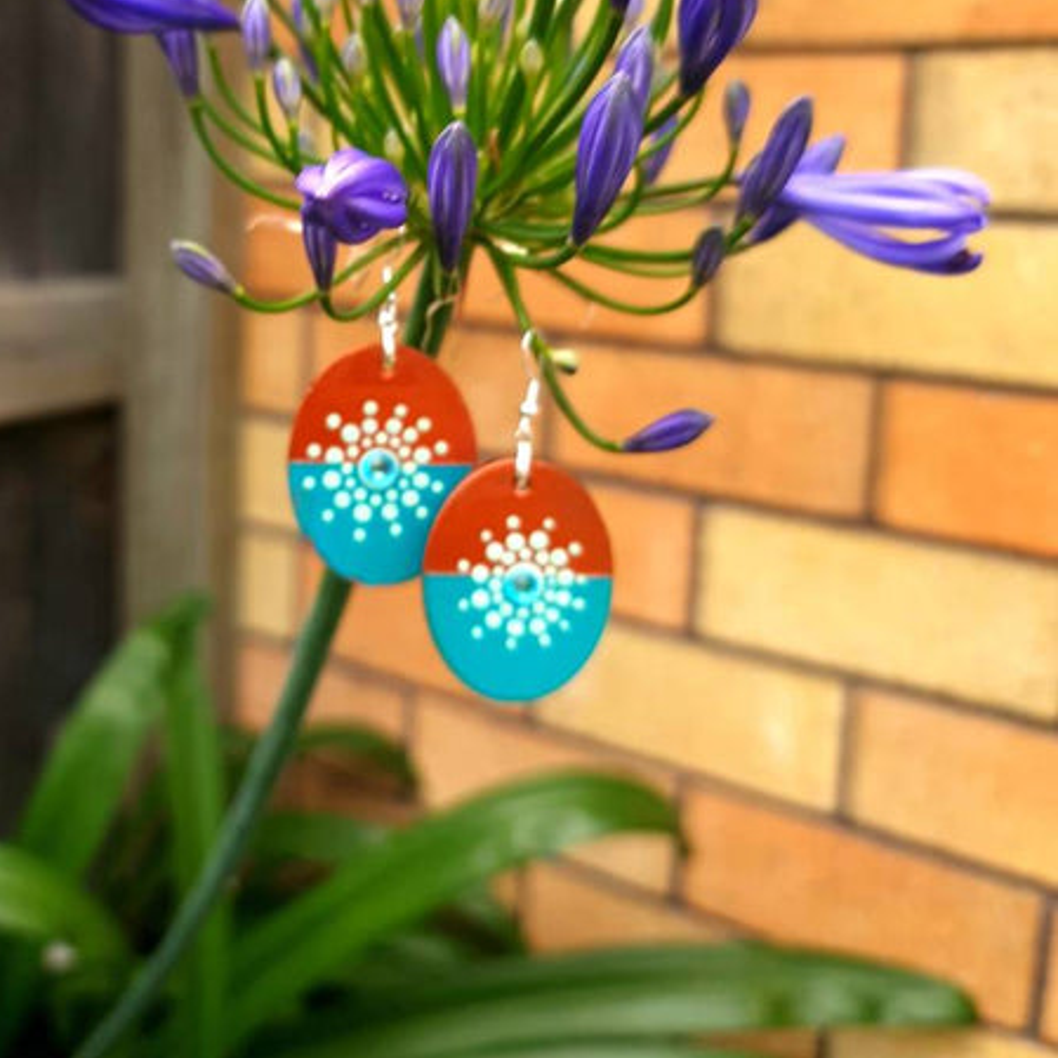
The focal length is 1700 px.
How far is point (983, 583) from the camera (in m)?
0.73
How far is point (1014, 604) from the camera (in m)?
0.72
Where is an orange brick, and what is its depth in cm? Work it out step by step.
Position in the image: (863, 901)
Endpoints: (689, 835), (1028, 957)
Size in the image = √((1028 - 689)² + (957 - 835)²) = 360 px
Actual size ≈ 16.6 cm
Distance from the camera = focal length × actual size / size in the image = 1700 × 16.6 / 360 = 78.4 cm
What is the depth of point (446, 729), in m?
0.93
